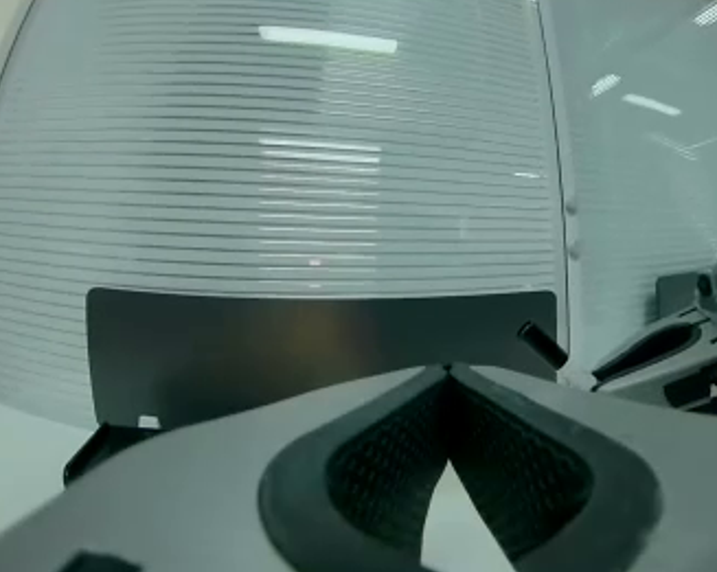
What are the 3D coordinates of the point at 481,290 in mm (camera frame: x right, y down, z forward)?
(217, 13, 569)

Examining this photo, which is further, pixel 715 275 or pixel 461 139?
pixel 461 139

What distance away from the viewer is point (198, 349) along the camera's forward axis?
0.512 meters

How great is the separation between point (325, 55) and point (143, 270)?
492 mm

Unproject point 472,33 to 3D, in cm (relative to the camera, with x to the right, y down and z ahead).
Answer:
(22.3, -53.2, 53.7)

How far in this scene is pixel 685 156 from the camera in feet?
1.927

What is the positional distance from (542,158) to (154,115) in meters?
0.750

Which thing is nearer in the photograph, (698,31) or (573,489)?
(573,489)

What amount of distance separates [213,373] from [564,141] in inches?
30.78

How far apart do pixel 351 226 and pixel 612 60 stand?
80.6 centimetres

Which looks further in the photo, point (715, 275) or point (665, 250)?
point (665, 250)

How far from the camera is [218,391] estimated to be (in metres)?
0.519

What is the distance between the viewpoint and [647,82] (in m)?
0.564

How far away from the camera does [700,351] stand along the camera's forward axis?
5.64 inches

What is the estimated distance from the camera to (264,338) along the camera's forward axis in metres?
0.517

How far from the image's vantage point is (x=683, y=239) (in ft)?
1.975

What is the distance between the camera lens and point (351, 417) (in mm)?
82
